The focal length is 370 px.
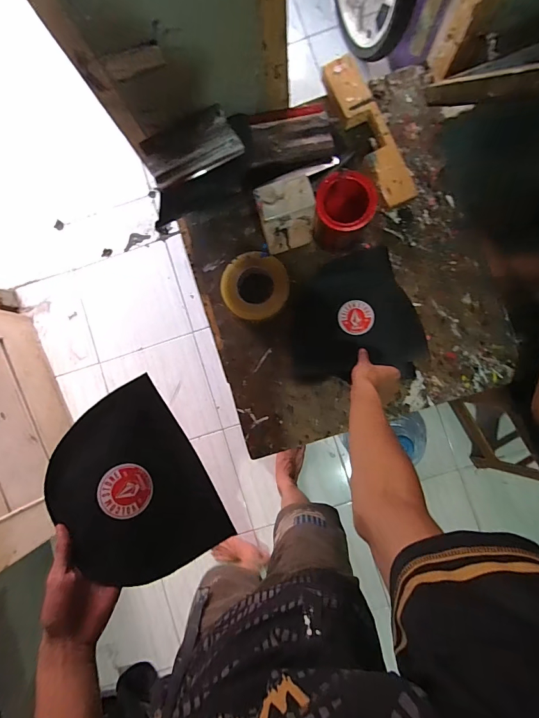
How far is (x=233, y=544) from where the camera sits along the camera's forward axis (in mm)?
1405

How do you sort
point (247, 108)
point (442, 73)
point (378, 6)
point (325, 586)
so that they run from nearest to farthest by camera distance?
point (325, 586) → point (247, 108) → point (442, 73) → point (378, 6)

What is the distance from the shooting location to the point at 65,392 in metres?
1.502

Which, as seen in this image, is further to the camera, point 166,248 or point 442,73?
point 166,248

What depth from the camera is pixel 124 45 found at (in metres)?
0.602

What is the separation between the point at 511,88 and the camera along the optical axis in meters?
0.559

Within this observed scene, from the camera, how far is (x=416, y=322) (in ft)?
2.642

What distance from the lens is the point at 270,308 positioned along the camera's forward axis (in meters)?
0.781

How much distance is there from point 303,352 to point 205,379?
2.459 ft

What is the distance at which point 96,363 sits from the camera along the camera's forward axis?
1530 mm

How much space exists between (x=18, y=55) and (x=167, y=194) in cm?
165.6

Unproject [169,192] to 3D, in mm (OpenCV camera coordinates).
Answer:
(-209, -348, 776)

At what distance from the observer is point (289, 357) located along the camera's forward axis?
2.699 feet

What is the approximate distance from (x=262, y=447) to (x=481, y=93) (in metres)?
0.757

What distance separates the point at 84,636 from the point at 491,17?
4.187 feet

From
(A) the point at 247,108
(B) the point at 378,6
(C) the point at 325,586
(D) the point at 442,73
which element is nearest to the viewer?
(C) the point at 325,586

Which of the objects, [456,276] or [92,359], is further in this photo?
[92,359]

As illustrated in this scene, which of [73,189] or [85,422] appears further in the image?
[73,189]

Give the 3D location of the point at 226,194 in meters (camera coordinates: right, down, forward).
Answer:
(-0.093, -0.356, 0.804)

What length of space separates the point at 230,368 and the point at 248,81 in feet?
1.892

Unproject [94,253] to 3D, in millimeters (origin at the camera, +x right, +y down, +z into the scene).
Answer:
(-737, -447, 1569)

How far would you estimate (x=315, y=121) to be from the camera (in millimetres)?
805

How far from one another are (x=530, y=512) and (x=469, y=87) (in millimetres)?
1375
